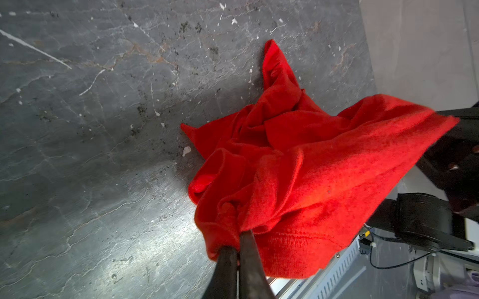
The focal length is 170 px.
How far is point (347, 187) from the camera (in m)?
0.117
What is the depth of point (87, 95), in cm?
16.0
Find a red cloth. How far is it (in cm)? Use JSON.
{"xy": [287, 198], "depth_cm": 10.1}
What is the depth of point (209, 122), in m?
0.212
